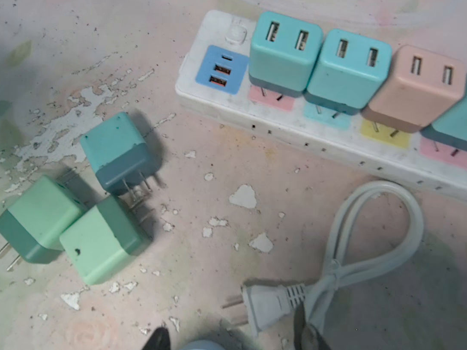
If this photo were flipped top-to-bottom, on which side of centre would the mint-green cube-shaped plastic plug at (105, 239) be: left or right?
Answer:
Left.
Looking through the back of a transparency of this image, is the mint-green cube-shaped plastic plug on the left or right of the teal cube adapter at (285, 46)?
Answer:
Right.
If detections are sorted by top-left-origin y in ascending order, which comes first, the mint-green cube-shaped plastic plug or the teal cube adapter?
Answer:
The teal cube adapter.
